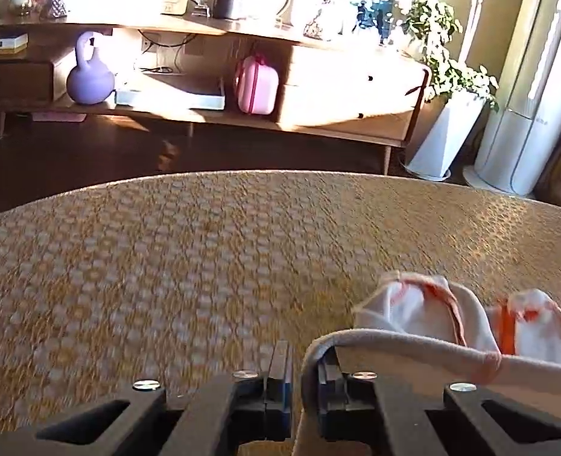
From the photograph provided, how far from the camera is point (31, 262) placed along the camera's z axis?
354 mm

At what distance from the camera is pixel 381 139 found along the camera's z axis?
1674mm

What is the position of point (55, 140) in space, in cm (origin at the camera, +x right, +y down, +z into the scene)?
(-87.8, -34.6, 159.2)

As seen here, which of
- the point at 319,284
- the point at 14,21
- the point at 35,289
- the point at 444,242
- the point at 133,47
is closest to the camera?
the point at 35,289

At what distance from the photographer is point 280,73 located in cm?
153.7

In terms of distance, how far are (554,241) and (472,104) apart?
1266mm

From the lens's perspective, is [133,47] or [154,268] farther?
[133,47]

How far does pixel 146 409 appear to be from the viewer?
83 mm

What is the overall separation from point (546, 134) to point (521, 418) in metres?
1.91

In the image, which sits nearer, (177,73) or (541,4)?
(541,4)

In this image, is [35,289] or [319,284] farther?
[319,284]

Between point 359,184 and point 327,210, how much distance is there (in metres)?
0.09

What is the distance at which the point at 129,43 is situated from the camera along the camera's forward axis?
1.68 m

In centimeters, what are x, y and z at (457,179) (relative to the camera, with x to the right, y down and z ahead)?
(77.1, -21.7, 186.9)

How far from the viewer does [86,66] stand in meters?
1.43

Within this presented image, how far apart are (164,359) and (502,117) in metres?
1.79

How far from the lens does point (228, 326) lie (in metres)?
0.34

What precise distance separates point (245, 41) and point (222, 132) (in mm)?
393

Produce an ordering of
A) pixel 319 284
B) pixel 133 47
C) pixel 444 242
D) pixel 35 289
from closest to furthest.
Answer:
pixel 35 289, pixel 319 284, pixel 444 242, pixel 133 47

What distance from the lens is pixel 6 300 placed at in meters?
0.31

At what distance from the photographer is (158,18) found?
148.7cm

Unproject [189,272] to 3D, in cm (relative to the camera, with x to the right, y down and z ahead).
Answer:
(-7.8, 3.8, 38.2)

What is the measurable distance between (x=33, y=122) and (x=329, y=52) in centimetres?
124.1
